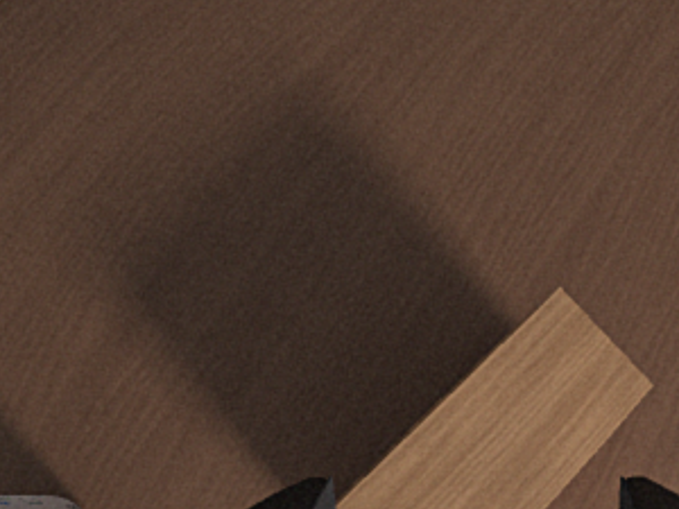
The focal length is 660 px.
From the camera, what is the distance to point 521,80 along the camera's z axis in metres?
0.35

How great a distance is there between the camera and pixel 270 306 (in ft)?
1.00

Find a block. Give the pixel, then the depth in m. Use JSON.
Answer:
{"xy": [485, 462], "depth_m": 0.212}

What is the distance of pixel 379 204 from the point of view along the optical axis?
1.064ft

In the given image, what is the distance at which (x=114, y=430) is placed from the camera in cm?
28.5

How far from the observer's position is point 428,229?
1.051ft

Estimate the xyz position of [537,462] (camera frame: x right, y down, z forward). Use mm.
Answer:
(67, 73, 212)

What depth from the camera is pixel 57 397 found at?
0.29 metres

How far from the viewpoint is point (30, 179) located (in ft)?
1.07

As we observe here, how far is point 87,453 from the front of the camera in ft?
0.92
